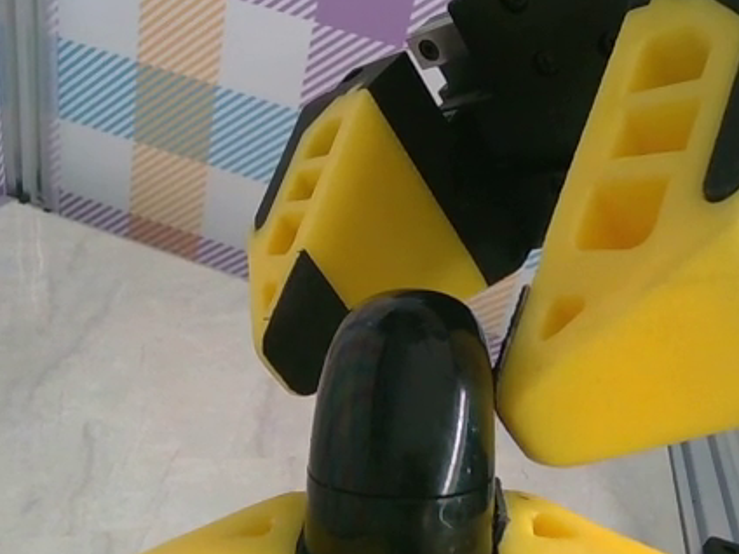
Prompt: Depth estimate for the black charging case at (396, 504), please.
Response: 2.6 inches, roughly.

Prompt: From the black charging case at (396, 504), how far is point (663, 413)?
Response: approx 1.5 inches

Prompt: How much deeper does point (96, 251) sit in the image than point (663, 413)?
Response: Approximately 24.0 inches.

Prompt: How far does the camera sit from point (532, 9)?
Response: It's roughly 5.3 inches from the lens.

